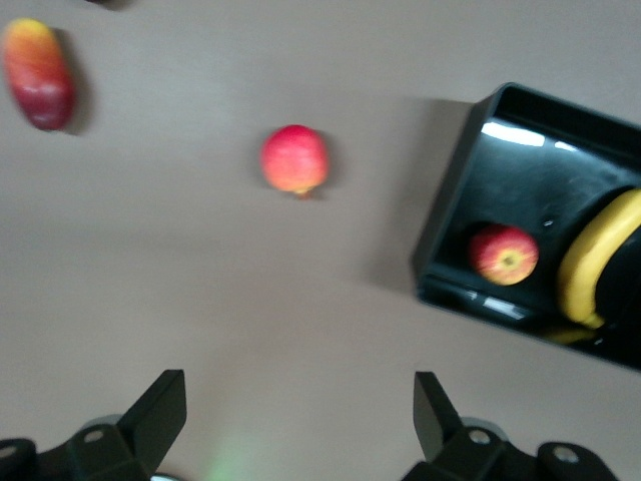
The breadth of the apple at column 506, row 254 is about 2.9 inches.
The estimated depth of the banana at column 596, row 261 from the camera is 18.4 inches.
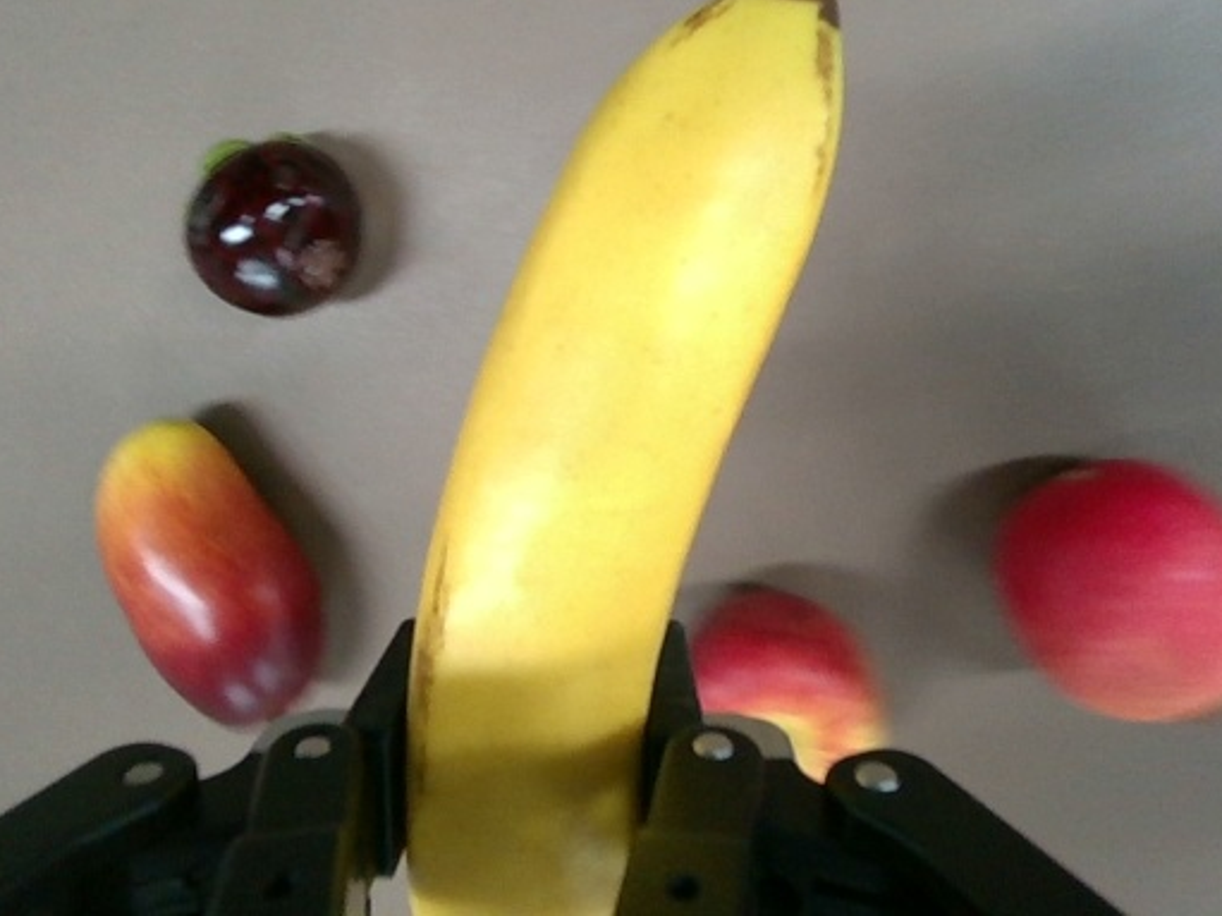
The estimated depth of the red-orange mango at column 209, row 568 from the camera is 12.8 inches.
